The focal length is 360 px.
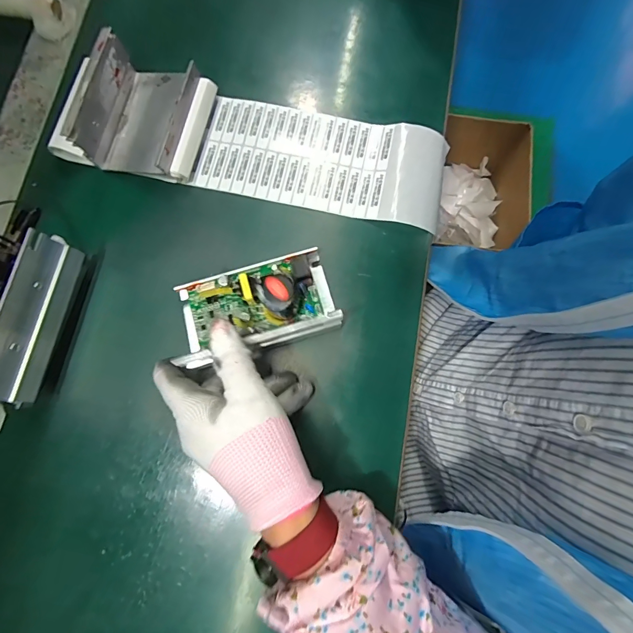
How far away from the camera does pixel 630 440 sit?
191mm

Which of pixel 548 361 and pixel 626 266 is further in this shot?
pixel 548 361

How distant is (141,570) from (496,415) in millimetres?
314

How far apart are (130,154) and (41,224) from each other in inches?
4.29

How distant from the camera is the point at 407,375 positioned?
1.025 ft

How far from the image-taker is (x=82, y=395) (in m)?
0.314

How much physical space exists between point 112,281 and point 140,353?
7.5cm

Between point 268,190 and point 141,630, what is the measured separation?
377 mm

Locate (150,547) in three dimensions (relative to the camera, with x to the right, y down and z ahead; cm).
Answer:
(-13.2, 18.4, 28.9)

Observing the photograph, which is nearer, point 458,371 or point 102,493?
point 102,493

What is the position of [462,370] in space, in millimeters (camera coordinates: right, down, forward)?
(149, 55, 369)

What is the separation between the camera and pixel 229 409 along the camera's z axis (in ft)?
0.754

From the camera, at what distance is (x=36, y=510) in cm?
29.6

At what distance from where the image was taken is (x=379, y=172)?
1.147ft

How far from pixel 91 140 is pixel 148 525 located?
0.337m

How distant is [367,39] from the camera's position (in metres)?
0.377

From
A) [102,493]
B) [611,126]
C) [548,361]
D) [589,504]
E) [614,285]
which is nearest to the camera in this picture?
[589,504]

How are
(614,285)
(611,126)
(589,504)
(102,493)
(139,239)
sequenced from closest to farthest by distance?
(589,504) < (614,285) < (102,493) < (139,239) < (611,126)

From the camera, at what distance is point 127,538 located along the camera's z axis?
0.955 feet

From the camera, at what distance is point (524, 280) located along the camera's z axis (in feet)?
1.042

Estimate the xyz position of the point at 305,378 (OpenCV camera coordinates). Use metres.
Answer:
(-0.010, 0.054, 0.316)

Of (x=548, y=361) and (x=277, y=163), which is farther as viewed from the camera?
(x=277, y=163)

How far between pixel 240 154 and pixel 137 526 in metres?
0.342
